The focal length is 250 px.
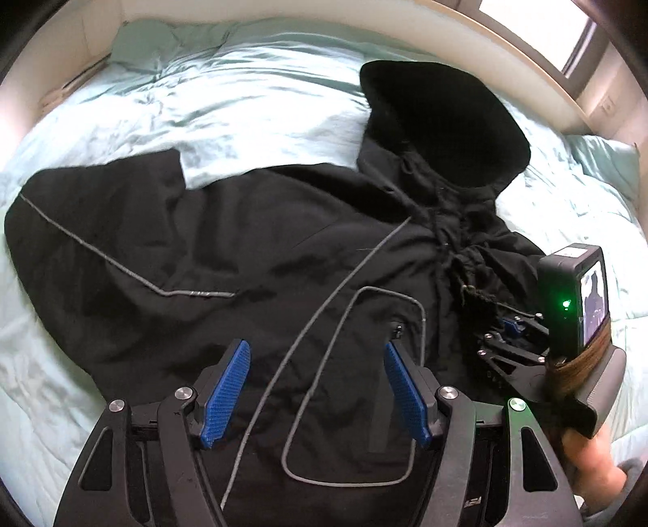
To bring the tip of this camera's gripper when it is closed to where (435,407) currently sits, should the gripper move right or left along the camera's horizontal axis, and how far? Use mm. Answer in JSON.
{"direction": "right", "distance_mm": 37}

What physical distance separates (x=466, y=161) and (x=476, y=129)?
57mm

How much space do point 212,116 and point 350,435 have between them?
0.429m

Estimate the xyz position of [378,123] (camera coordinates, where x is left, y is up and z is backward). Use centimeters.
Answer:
(-7.6, 20.2, -28.1)

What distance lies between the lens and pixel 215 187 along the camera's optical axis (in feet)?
0.763

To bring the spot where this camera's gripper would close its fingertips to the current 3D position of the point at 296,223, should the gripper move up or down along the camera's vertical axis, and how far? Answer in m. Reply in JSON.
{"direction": "up", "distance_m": 0.083}

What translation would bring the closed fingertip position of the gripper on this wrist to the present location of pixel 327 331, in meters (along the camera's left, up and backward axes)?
(-0.006, -0.010, -0.071)

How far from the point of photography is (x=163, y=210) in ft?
0.583

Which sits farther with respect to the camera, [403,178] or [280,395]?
[403,178]

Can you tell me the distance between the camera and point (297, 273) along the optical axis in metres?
0.211

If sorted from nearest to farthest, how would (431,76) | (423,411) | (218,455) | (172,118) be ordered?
(423,411)
(218,455)
(431,76)
(172,118)

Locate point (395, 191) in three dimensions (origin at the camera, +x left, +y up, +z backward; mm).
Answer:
(-81, 92, -252)

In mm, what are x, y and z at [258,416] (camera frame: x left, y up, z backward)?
(47, -106, -164)

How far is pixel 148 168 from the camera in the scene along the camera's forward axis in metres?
0.186

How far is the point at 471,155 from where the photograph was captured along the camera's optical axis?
280 mm

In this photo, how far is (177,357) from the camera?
0.514 ft

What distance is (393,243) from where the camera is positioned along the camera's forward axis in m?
0.240

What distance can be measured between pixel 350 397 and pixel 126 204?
26.3 cm

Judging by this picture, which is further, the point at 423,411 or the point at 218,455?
the point at 218,455

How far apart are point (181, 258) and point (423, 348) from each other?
0.714 ft

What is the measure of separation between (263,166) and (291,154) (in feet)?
0.133

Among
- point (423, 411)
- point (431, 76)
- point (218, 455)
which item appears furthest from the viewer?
point (431, 76)

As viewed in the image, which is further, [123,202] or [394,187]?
[394,187]

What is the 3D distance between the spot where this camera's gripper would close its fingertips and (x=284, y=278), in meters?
0.088

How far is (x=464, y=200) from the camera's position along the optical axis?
273 mm

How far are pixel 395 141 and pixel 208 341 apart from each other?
304mm

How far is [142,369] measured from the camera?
0.143 metres
